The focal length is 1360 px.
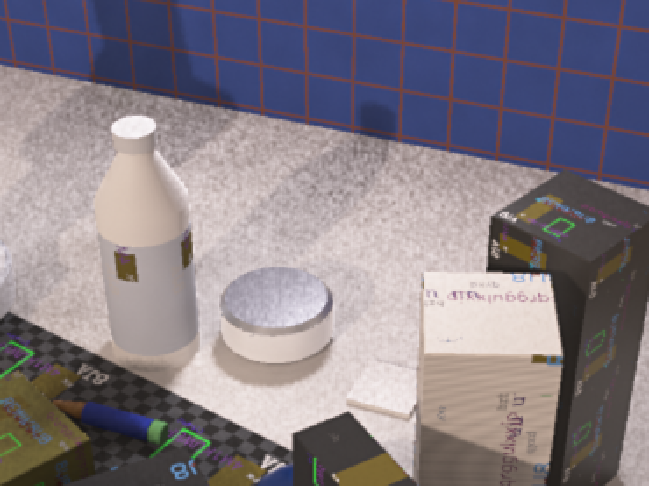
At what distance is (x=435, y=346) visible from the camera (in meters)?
0.697

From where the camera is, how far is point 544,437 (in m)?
0.721

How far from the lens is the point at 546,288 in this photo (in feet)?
2.421

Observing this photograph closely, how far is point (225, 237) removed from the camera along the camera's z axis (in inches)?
45.08

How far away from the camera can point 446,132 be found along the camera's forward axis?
1.248 meters
